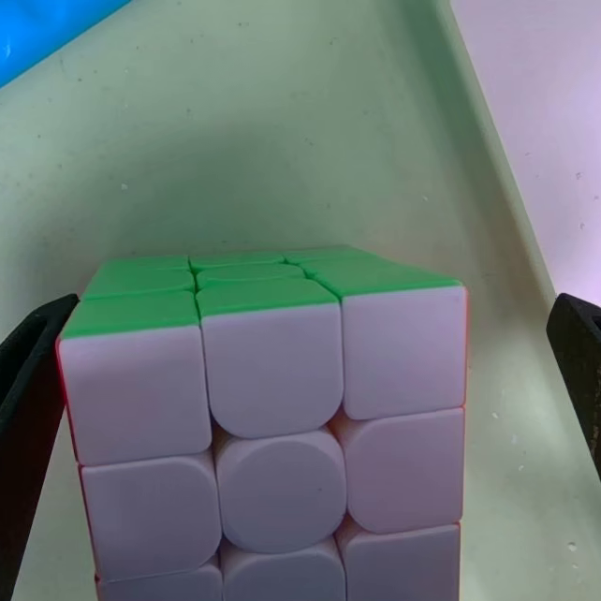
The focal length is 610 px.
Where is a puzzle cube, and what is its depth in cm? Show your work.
Pixel: (265, 450)
Endpoints: (220, 498), (345, 487)
Apparent size = √((345 - 220)² + (498 - 487)²) = 125 px
Actual size ≈ 1.9 cm
Depth = focal length · actual size / apparent size = 610 · 1.9 / 125 = 9.3 cm
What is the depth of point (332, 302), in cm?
8.4
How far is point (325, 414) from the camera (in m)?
0.088
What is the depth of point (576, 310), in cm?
11.7
